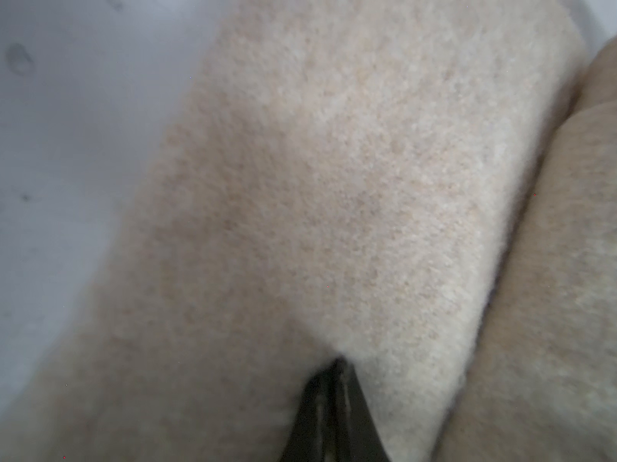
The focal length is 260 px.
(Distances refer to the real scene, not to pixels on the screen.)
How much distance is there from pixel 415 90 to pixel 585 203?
7.2 cm

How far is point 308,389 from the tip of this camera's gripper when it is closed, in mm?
18

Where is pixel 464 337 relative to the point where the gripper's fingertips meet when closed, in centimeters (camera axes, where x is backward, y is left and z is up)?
(-0.2, -5.3, 1.0)

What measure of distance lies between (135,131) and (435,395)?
127mm

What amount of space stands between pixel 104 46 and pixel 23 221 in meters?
0.041

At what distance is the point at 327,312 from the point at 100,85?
8.2 centimetres

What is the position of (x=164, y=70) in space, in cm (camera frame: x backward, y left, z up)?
(-6.8, 3.6, 3.8)

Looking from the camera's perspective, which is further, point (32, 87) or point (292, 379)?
point (292, 379)

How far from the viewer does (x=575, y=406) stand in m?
0.073

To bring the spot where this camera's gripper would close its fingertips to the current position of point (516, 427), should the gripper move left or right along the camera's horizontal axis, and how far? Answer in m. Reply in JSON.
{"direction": "right", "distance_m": 0.064}

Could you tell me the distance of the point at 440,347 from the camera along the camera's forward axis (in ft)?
0.309

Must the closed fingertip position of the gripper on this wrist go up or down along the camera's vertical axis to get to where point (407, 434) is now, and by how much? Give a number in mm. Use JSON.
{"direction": "down", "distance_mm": 23}

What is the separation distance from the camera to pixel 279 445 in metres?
0.086

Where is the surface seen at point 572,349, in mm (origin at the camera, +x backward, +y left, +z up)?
(-76, -84, -36)

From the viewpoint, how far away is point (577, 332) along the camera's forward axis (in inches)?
2.98

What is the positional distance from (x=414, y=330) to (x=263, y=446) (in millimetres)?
61

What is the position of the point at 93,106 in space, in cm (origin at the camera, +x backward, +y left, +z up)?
(-6.4, 5.0, 2.7)

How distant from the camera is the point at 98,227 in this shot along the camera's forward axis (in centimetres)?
6.8

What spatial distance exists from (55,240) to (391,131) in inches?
3.62

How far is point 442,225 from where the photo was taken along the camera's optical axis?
0.088 metres

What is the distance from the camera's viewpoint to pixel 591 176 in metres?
0.084

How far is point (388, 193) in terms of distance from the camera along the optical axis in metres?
0.082

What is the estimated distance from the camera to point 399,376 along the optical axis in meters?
0.091
